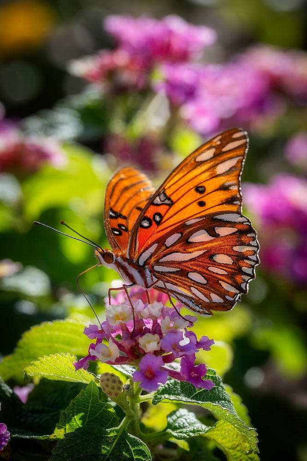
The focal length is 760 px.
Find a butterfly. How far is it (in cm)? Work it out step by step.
Pixel: (185, 228)
Edge pixels: (160, 290), (225, 131)
Span in pixels = √((225 − 160)² + (290 − 131)²) = 172 px
Real span ≈ 4.4 cm
Distance from the camera = focal length × real span / span in pixels = 760 × 4.4 / 172 = 19.4 cm
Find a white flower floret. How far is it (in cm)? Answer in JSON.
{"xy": [105, 351], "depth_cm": 16.4}
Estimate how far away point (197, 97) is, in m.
0.27
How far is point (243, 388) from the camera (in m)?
0.29
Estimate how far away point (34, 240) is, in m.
0.26
